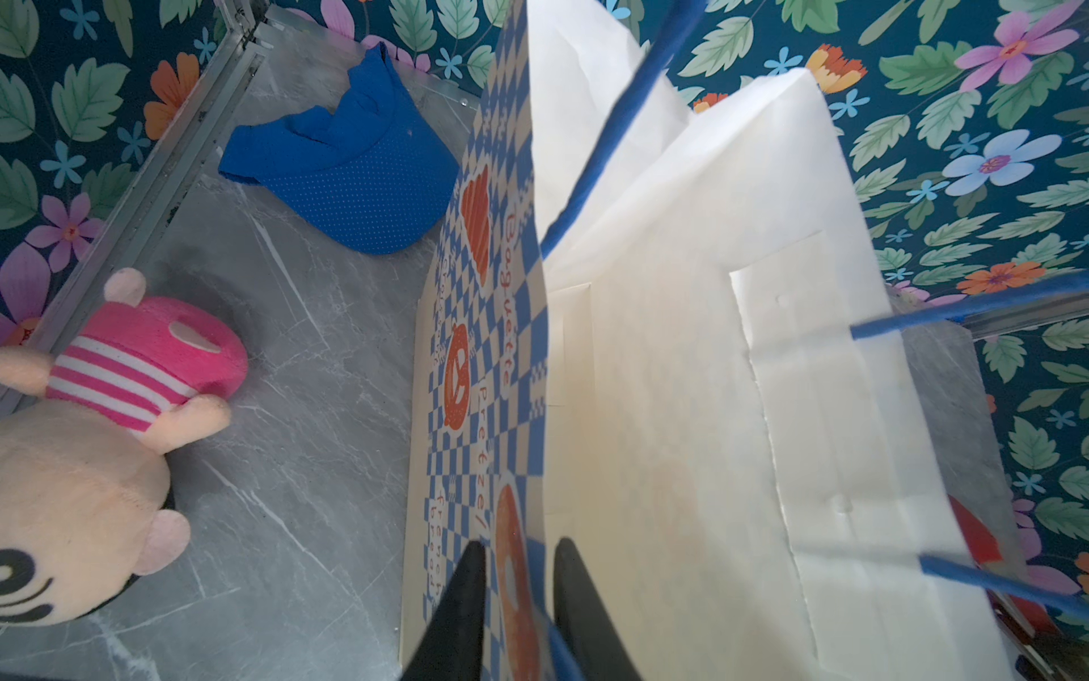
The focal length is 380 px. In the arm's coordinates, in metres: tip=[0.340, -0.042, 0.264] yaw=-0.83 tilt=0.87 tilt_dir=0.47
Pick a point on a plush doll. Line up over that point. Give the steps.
Plush doll: pixel (134, 391)
Spot straight below the gripper: (519, 564)
Error right in the picture ~ -0.183 m
Error up in the picture ~ 0.071 m
Picture right, in the arm's axes = (cos(yaw), sin(yaw)) = (cos(-0.83), sin(-0.83)) = (0.675, -0.738)
Picture up, in the arm's axes = (-sin(yaw), cos(yaw)) = (0.738, 0.675)
Move = error right * picture right + error up * picture up = -0.183 * (0.675, -0.738) + 0.071 * (0.738, 0.675) = (-0.071, 0.183) m
Target = tip + move = (0.340, -0.042) + (-0.071, 0.183) = (0.269, 0.141) m
Length of the move = sqrt((-0.071)**2 + 0.183**2) = 0.196 m
Lined up before the move (within 0.02 m)? 0.196 >= 0.02, so no
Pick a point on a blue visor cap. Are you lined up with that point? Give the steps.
Blue visor cap: pixel (361, 168)
Spot straight below the gripper: (519, 564)
Error right in the picture ~ -0.085 m
Error up in the picture ~ 0.276 m
Picture right, in the arm's axes = (cos(yaw), sin(yaw)) = (cos(-0.83), sin(-0.83)) = (0.675, -0.738)
Picture up, in the arm's axes = (-sin(yaw), cos(yaw)) = (0.738, 0.675)
Move = error right * picture right + error up * picture up = -0.085 * (0.675, -0.738) + 0.276 * (0.738, 0.675) = (0.146, 0.249) m
Target = tip + move = (0.340, -0.042) + (0.146, 0.249) = (0.486, 0.207) m
Length of the move = sqrt(0.146**2 + 0.249**2) = 0.289 m
Lined up (within 0.02 m)? 0.289 >= 0.02, so no
